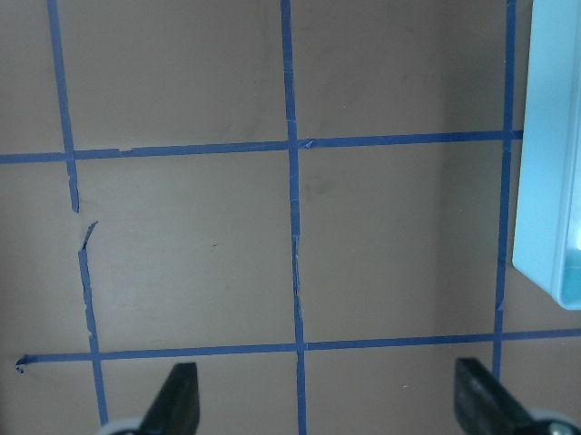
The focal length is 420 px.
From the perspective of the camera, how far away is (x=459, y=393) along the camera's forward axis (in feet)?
0.464

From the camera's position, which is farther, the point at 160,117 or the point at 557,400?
the point at 557,400

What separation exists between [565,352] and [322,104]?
423 mm

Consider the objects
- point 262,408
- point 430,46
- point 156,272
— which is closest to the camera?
point 430,46

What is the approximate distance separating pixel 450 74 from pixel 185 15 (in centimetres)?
28.9

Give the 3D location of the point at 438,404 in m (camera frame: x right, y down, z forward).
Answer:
(0.177, 0.238, 0.523)

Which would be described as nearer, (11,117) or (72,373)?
(11,117)

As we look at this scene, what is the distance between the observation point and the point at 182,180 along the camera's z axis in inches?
18.50

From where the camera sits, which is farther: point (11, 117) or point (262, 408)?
point (262, 408)

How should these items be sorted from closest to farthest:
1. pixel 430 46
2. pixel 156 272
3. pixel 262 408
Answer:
pixel 430 46 < pixel 156 272 < pixel 262 408

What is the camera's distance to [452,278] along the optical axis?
49.5cm

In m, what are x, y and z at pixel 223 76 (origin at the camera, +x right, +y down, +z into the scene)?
(-0.078, -0.149, 0.450)

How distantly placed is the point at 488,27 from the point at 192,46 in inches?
12.46

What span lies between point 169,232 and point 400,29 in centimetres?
33.8

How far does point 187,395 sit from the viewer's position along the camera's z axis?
130mm

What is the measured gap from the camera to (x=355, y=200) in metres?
0.477

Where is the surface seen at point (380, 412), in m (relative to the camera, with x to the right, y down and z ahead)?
(0.106, 0.249, 0.524)

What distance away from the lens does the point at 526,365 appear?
51.6cm

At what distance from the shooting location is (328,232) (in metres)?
0.483

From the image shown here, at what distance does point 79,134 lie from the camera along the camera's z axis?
0.459 metres

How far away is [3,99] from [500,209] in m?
0.566

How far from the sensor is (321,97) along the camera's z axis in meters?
0.456

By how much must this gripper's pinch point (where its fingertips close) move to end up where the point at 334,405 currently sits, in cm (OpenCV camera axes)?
(3.7, 17.8, 36.2)

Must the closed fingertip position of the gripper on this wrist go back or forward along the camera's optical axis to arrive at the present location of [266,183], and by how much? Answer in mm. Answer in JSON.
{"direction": "forward", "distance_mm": 312}

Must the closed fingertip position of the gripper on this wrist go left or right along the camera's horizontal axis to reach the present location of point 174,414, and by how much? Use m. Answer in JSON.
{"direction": "left", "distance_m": 0.044}

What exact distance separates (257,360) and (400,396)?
18.4 cm

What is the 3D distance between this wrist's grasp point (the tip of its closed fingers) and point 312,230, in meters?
0.325
